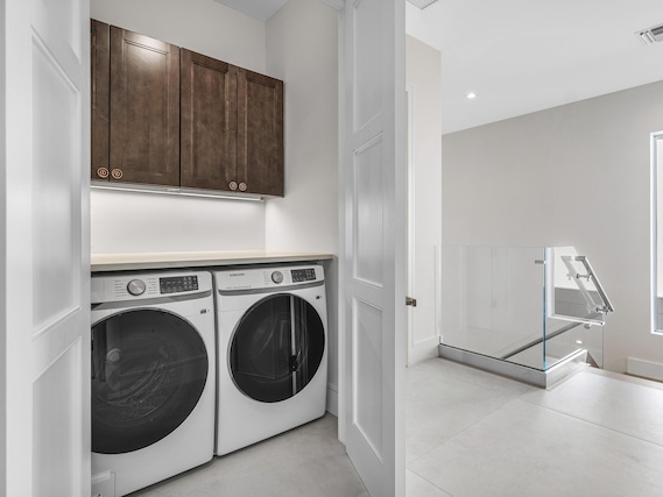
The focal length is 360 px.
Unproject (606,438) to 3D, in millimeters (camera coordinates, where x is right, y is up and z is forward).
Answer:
(1409, -972, 1773)

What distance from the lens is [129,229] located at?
7.63 ft

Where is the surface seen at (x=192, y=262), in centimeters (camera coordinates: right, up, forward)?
(-61, -6, 163)

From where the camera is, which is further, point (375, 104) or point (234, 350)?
point (234, 350)

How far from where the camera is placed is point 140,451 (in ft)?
4.86

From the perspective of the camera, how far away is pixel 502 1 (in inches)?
97.0

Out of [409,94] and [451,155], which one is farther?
[451,155]

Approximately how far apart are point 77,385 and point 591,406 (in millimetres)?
2612

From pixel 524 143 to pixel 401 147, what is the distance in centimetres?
464

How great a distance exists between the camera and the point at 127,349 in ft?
4.79

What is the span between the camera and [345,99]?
1763mm

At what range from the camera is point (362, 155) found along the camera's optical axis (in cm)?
155

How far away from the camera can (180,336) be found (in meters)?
1.57

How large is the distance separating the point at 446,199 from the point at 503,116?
156 cm

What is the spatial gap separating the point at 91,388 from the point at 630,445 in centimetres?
244

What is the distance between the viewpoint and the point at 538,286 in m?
2.65

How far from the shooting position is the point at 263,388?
1.79m

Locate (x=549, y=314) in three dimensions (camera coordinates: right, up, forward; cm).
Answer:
(163, -50, 261)

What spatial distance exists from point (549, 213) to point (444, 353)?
9.48ft

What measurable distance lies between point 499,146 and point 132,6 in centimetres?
479

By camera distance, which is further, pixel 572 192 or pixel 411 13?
pixel 572 192

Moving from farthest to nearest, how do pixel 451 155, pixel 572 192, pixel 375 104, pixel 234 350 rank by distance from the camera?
pixel 451 155
pixel 572 192
pixel 234 350
pixel 375 104

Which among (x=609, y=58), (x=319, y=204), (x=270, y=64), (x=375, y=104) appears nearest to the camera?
(x=375, y=104)
